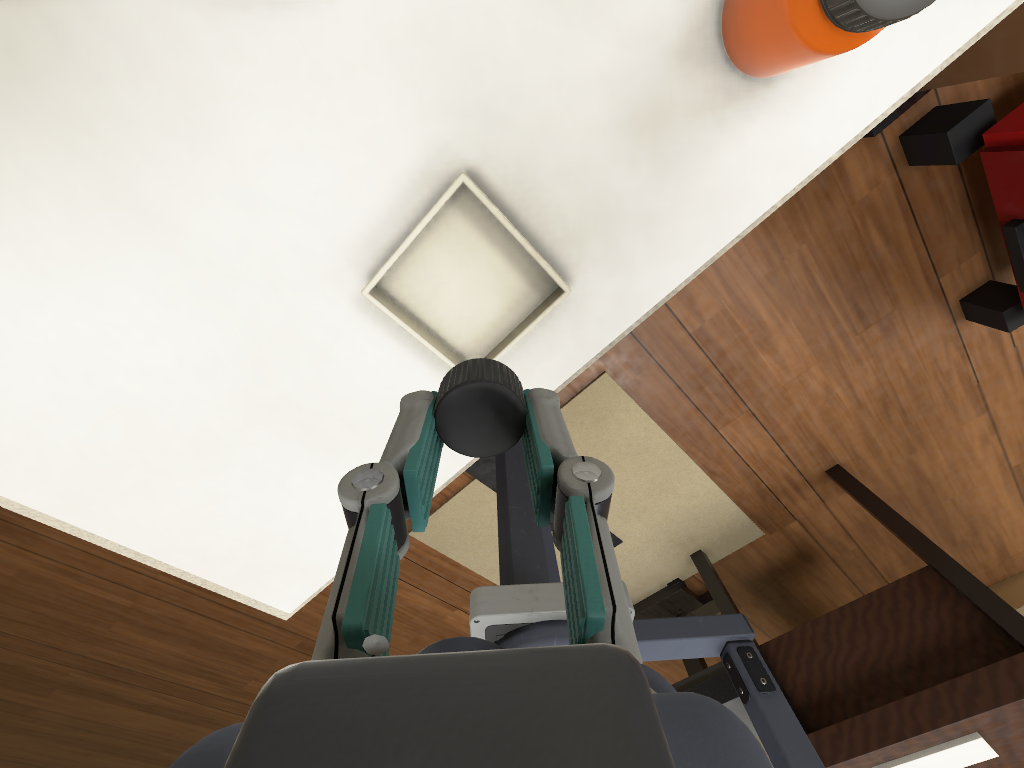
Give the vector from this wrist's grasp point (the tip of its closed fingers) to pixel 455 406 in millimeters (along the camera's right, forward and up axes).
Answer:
(-8, -8, 12)

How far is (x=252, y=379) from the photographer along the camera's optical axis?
14.35 inches

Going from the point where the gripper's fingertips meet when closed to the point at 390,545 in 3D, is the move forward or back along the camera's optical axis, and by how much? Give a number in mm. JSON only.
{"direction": "back", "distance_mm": 43}

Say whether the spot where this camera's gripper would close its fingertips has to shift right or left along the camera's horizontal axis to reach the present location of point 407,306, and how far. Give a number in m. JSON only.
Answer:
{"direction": "left", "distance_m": 0.080}

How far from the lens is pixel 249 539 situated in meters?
0.466

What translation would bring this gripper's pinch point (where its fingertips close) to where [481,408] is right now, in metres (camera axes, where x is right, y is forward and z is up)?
(0.001, -0.007, 0.012)

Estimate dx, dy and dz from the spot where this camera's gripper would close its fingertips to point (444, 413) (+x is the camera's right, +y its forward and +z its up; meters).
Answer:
(-0.012, -0.007, 0.010)

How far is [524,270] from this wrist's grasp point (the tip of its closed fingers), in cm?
22.5

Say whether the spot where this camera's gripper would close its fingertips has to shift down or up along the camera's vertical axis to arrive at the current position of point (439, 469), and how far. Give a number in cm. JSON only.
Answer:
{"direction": "down", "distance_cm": 7.6}

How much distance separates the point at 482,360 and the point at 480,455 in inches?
1.33

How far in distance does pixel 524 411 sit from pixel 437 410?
29mm

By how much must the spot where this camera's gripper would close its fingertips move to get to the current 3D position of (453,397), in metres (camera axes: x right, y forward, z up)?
(-0.008, -0.010, 0.015)

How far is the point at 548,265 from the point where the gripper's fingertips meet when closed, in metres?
0.209

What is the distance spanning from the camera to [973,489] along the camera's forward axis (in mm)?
1787

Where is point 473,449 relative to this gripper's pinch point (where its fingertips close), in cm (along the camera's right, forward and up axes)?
(-0.3, 0.1, -0.3)

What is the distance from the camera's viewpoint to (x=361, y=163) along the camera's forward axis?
28.6cm

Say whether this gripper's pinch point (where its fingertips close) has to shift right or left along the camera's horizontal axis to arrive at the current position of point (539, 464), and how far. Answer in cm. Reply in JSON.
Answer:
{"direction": "right", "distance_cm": 1.8}

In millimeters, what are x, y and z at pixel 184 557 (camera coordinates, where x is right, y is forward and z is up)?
(-404, 474, -214)

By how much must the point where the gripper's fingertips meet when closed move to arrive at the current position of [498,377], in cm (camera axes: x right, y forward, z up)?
(0.6, -0.7, 2.2)

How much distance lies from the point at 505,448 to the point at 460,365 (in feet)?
0.110
